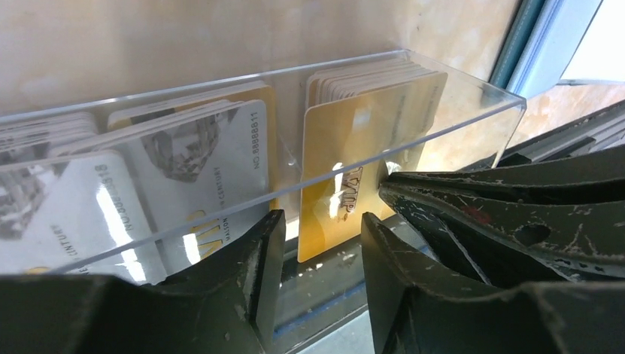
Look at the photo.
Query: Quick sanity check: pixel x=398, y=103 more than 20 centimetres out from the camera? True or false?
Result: False
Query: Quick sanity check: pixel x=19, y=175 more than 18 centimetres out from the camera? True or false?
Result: False
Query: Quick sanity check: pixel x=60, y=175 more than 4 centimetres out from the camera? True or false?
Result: True
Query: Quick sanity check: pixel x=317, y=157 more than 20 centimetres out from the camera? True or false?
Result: False
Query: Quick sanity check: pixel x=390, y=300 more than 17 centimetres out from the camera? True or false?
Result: False
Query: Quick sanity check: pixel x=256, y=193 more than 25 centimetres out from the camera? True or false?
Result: False
